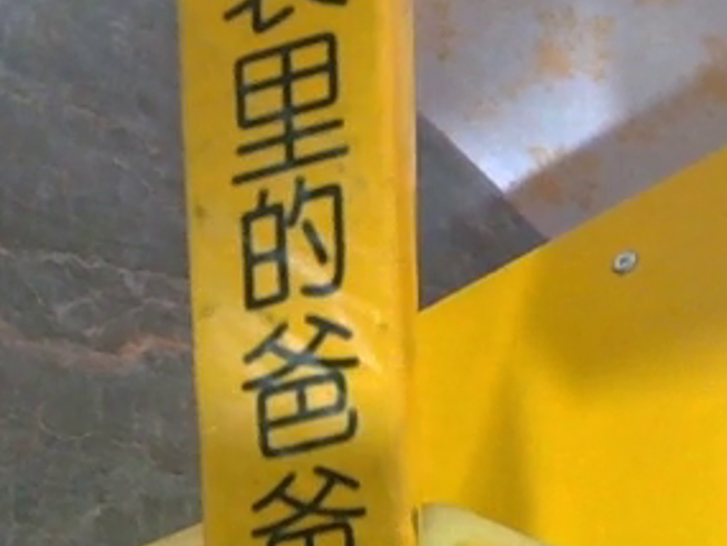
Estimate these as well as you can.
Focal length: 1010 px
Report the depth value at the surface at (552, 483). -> 13.5 in.
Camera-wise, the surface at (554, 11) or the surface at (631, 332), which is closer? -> The surface at (631, 332).
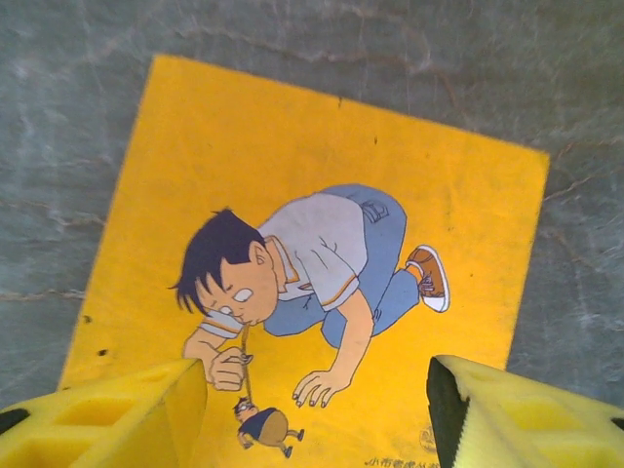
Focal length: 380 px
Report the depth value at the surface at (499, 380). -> 3.0 in.
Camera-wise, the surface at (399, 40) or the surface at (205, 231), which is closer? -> The surface at (205, 231).
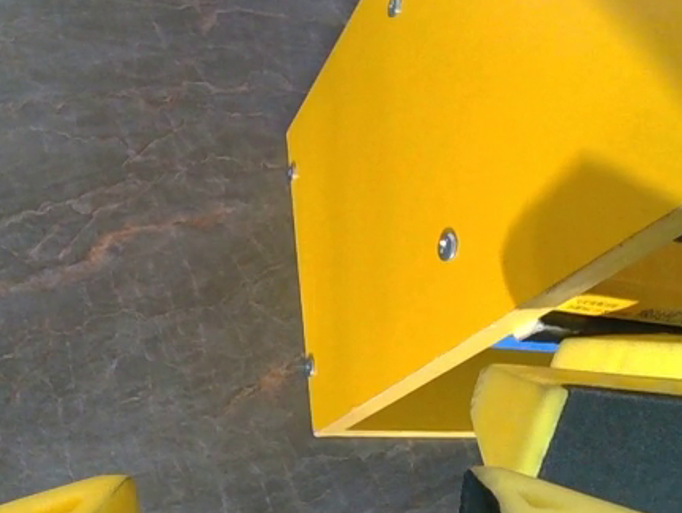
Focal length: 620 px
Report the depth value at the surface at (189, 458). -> 11.3 in.
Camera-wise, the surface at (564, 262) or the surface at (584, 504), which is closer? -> The surface at (584, 504).
